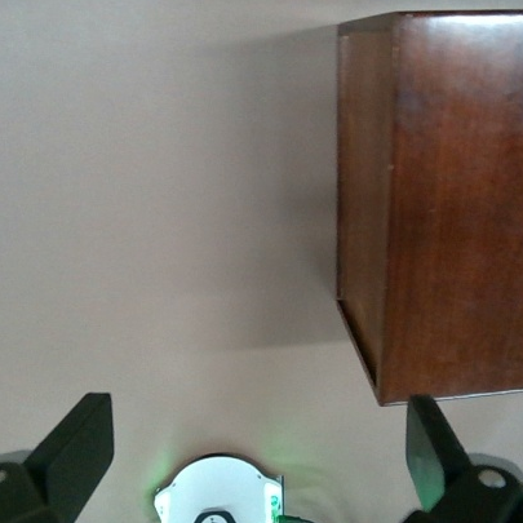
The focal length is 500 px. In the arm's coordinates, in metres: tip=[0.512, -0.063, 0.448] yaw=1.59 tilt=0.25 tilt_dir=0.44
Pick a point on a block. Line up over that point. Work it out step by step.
Block: at (512, 141)
Spot straight below the gripper: (241, 167)
Gap right in the picture: about 0.215 m
Gap up in the picture: about 0.052 m
Picture right, in the arm's axes = (cos(yaw), sin(yaw)) = (cos(1.59), sin(1.59)) = (-0.019, 1.000)
Picture up, in the arm's axes = (-sin(yaw), cos(yaw)) = (-1.000, -0.019)
Move = gap right * picture right + gap up * picture up = 0.215 * (-0.019, 1.000) + 0.052 * (-1.000, -0.019) = (-0.056, 0.214) m
Target = tip + move = (0.512, -0.063) + (-0.056, 0.214) = (0.456, 0.151) m
Distance to move = sqrt((-0.056)^2 + 0.214^2) = 0.221 m
Lined up before moving (within 0.02 m)? 0.221 >= 0.02, so no
